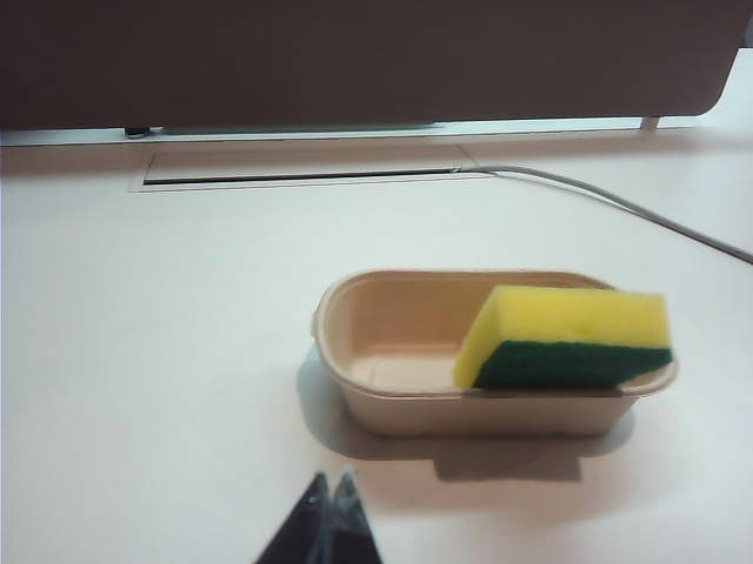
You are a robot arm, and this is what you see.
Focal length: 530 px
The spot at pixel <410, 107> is 5 cm above the table.
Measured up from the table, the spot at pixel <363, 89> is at 7 cm.
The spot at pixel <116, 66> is 9 cm above the table.
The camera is 22 cm above the table.
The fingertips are 14 cm off the table.
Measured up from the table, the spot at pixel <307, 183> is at 0 cm.
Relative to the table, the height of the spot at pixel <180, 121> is 3 cm.
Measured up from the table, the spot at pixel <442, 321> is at 2 cm.
